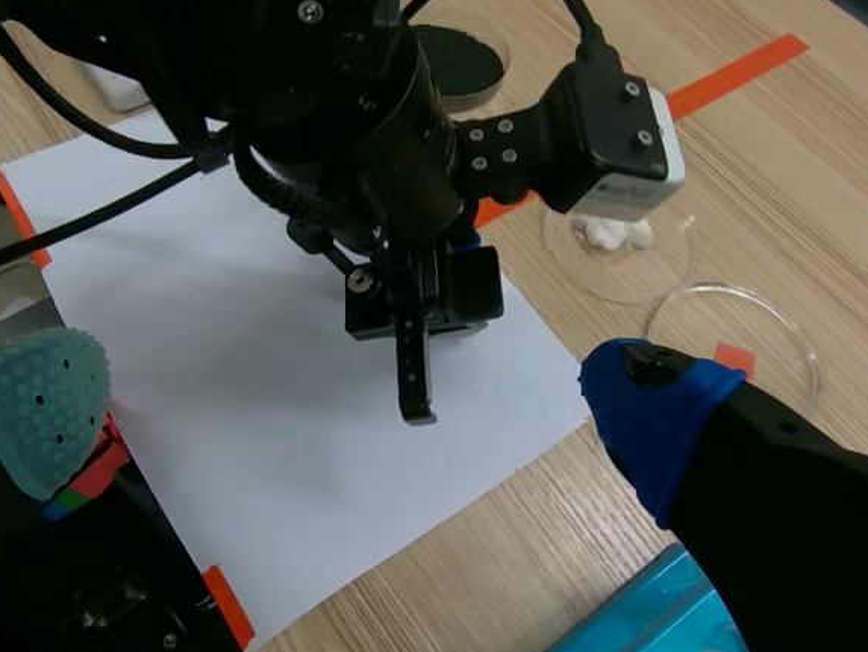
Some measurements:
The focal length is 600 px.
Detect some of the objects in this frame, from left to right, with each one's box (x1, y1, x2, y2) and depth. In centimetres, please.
1. white paper sheet: [3, 138, 588, 650]; 27.8 cm
2. orange tape strip: [201, 566, 254, 650]; 24.5 cm
3. dish of black powder: [412, 24, 504, 97]; 39.6 cm
4. orange tape strip: [476, 35, 809, 229]; 40.4 cm
5. clear petri dish: [539, 194, 698, 305]; 33.6 cm
6. white cotton ball: [585, 217, 629, 252]; 33.2 cm
7. white cotton ball: [627, 220, 654, 250]; 33.7 cm
8. clear petri dish: [644, 282, 823, 418]; 32.8 cm
9. orange tape strip: [715, 341, 756, 381]; 31.9 cm

